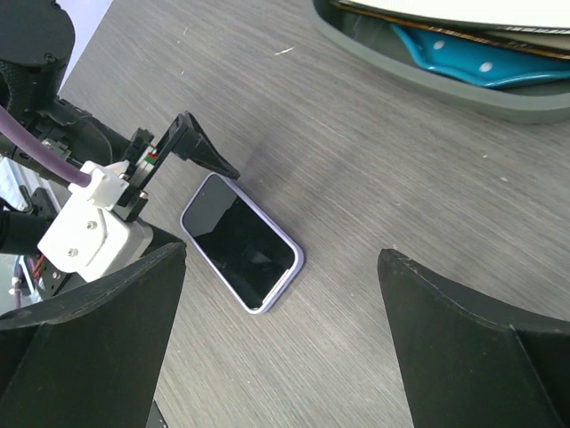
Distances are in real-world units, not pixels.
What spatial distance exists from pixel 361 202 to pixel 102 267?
7.82 inches

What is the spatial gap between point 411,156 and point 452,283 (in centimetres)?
19.9

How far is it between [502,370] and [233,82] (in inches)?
15.80

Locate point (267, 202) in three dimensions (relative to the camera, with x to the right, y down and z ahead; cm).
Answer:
(-1.8, -1.0, 34.6)

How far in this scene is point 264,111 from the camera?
0.37 meters

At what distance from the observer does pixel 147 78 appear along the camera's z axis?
50.1 centimetres

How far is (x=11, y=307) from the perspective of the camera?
562mm

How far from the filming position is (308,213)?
319 millimetres

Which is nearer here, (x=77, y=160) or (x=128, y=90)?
(x=77, y=160)

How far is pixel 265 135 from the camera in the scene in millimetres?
364

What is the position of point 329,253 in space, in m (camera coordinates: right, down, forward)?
(0.038, 0.035, 0.300)

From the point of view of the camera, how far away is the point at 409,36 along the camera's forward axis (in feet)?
0.91

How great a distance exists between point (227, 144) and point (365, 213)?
0.18 metres

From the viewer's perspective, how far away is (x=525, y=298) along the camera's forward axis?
22.4 cm

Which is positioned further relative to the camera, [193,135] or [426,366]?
[193,135]

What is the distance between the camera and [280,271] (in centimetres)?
31.3

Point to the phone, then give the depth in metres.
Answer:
(240, 241), 0.341 metres

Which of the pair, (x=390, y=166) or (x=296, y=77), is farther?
(x=296, y=77)
